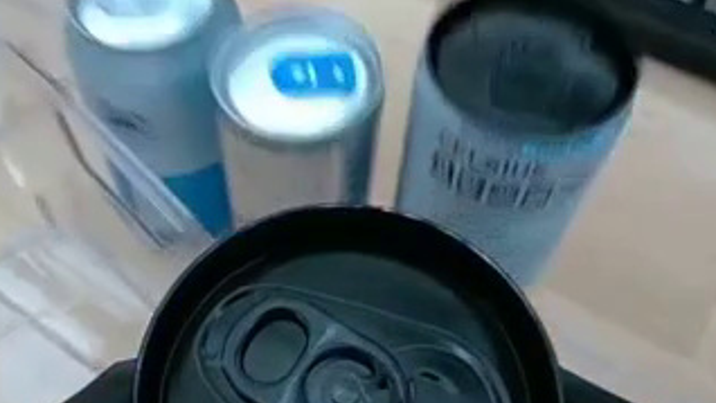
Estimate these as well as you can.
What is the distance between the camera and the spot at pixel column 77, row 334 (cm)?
30.7
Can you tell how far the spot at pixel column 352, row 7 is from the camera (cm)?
43.3
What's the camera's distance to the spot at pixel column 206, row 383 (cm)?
9.1
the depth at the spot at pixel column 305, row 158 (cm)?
21.3
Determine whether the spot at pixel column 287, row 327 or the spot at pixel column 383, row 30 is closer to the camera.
spot at pixel column 287, row 327
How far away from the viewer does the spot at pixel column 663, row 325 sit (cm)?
32.8
